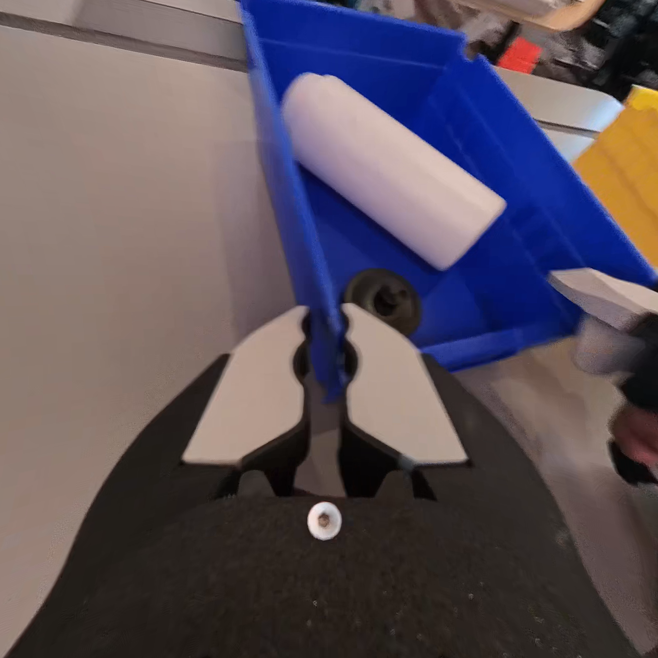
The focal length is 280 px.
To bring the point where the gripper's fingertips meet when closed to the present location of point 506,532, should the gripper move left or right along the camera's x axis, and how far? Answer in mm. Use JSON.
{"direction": "right", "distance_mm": 34}

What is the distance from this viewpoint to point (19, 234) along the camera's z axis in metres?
0.194

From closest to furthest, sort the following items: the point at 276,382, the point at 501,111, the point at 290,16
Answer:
the point at 276,382
the point at 290,16
the point at 501,111

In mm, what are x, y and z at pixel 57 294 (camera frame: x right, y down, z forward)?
(-181, -23, 184)

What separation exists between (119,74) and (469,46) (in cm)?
323.4

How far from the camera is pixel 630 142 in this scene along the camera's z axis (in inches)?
12.51

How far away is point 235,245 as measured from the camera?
23.1 cm

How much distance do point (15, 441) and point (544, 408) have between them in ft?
1.184

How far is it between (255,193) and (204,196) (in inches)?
1.77

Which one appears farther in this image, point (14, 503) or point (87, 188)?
point (87, 188)

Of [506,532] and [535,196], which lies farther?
[535,196]

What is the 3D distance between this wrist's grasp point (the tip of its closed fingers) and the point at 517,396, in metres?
0.194

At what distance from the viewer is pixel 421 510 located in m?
0.050

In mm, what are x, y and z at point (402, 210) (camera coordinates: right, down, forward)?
(60, -96, 225)

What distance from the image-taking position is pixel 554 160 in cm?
21.0

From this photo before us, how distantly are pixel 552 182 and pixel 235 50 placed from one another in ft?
1.310

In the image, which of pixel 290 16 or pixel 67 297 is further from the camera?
pixel 290 16

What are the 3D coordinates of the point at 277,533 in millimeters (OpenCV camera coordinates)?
(-9, 35, 47)

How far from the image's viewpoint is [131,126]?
0.258 m

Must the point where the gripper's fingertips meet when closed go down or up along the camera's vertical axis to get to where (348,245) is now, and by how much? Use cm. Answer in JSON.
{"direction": "up", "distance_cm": 6.7}

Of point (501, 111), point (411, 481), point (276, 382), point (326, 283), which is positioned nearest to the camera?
point (411, 481)

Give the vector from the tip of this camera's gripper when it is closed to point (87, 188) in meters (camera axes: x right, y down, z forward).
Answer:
(-0.193, -0.103, 0.078)

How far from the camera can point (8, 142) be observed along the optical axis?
0.728ft

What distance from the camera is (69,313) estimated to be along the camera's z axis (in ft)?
0.593

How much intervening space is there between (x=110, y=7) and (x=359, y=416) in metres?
0.544

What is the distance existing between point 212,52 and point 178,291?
33.6 cm

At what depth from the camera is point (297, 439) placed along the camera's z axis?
0.230 ft
